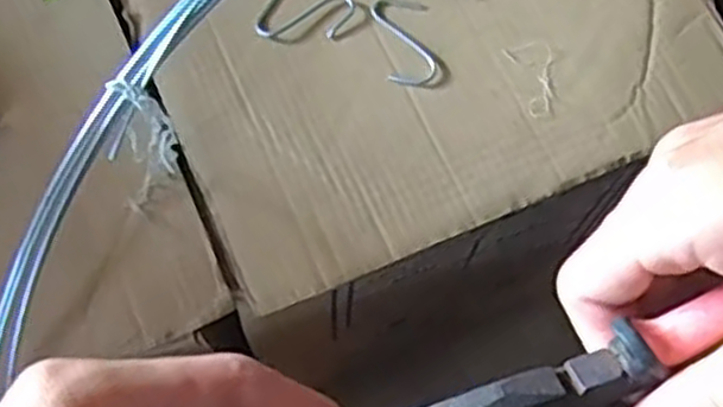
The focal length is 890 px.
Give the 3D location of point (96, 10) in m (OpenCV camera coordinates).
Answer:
(-0.173, -0.127, 0.588)

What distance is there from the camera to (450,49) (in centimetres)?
58.4

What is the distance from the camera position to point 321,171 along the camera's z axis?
0.550 meters

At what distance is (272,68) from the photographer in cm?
57.7

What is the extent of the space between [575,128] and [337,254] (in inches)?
6.76

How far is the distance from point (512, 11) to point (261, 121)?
18.4 centimetres

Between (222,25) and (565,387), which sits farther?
(222,25)

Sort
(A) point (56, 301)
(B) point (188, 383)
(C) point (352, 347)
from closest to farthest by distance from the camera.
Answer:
(B) point (188, 383) < (A) point (56, 301) < (C) point (352, 347)

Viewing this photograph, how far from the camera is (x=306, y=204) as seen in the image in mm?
542

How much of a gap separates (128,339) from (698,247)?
0.372 metres

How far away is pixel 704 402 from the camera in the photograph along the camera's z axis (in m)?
0.216

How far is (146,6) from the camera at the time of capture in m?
0.595

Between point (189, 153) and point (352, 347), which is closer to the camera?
point (189, 153)

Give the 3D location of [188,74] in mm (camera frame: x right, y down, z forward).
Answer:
(-110, -82, 571)

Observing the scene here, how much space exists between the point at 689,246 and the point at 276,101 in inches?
15.29

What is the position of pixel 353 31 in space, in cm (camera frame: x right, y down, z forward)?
(-0.5, -11.3, 58.9)

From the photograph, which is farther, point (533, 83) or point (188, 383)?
point (533, 83)

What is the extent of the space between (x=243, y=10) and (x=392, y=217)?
0.572 feet

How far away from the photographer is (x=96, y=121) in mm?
444

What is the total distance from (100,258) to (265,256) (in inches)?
3.80

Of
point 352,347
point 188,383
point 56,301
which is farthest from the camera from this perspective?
point 352,347

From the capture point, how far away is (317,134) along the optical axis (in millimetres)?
559

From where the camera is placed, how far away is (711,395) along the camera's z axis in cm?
21.5
